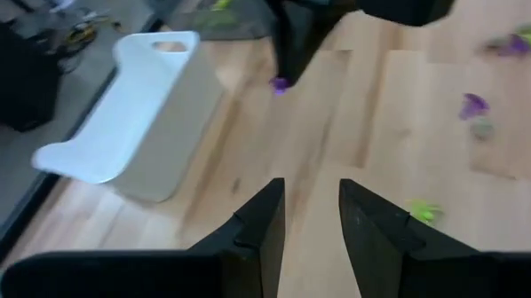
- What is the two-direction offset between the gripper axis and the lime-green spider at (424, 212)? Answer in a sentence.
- The offset is 10.5 centimeters right and 8.2 centimeters down.
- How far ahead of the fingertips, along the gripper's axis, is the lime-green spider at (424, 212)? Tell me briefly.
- About 10.8 centimeters along the axis.
